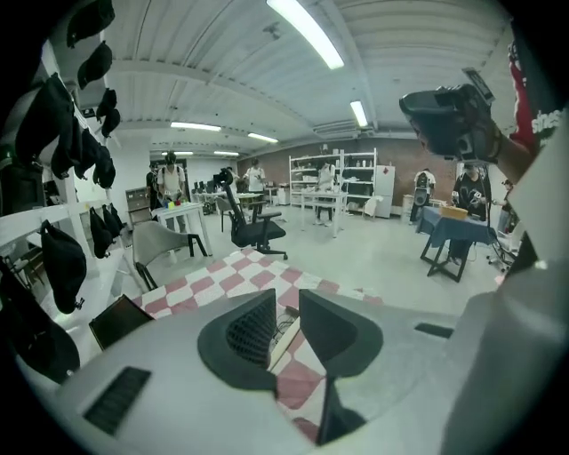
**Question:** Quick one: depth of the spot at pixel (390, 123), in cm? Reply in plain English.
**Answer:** Seen from the camera, the spot at pixel (390, 123) lies at a depth of 256.6 cm.

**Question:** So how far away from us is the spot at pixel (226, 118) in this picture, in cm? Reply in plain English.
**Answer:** Relative to the camera, the spot at pixel (226, 118) sits at a depth of 283.1 cm.

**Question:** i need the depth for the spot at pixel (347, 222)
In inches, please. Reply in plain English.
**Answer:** The distance from the camera to the spot at pixel (347, 222) is 122.1 in.

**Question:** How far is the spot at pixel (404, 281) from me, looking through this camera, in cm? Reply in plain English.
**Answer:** The spot at pixel (404, 281) sits 113.2 cm from the camera.

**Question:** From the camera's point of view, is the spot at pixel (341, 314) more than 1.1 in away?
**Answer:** yes

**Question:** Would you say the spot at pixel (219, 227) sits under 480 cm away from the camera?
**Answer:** yes

